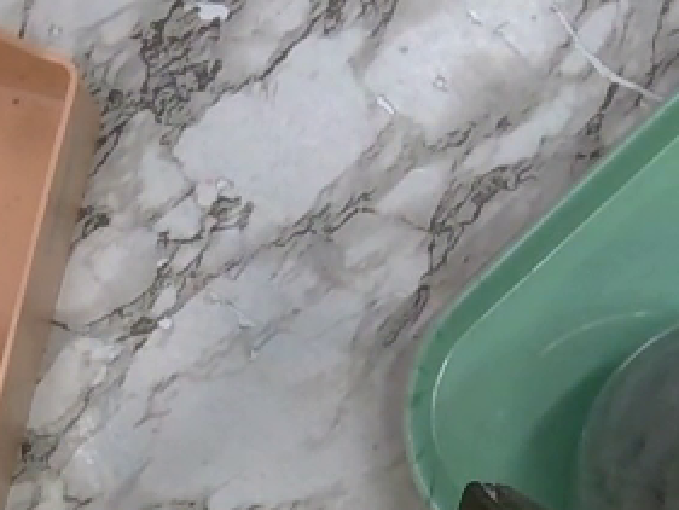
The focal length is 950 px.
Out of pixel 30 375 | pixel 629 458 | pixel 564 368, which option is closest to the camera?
pixel 629 458

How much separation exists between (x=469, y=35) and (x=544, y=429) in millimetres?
116

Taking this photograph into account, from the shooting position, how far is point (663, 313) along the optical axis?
0.285 metres

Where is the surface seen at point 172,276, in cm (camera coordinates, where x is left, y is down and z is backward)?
(4.9, 0.7, -27.6)

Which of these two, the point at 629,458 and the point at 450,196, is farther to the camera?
the point at 450,196

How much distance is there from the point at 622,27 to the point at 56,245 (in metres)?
0.175

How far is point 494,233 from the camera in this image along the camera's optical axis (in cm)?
28.7

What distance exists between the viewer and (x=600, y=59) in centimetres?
29.5

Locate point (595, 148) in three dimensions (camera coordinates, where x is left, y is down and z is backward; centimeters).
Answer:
(-7.3, -3.0, -29.2)

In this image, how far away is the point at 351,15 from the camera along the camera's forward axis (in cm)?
28.9

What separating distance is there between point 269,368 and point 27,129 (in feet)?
0.325

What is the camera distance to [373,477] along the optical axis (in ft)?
0.905

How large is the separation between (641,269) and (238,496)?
0.134 m

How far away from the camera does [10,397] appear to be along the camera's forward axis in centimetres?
23.9

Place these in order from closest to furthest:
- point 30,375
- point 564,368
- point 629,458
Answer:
point 629,458 < point 30,375 < point 564,368

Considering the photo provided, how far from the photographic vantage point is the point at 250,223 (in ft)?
0.918

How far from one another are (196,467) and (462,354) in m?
0.084

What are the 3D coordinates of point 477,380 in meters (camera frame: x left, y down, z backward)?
(-0.039, 0.037, -0.278)

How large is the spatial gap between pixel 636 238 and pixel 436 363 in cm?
6.9

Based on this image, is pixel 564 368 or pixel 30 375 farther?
pixel 564 368

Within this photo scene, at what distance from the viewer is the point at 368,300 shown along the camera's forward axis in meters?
0.281

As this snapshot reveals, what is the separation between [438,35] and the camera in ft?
0.954
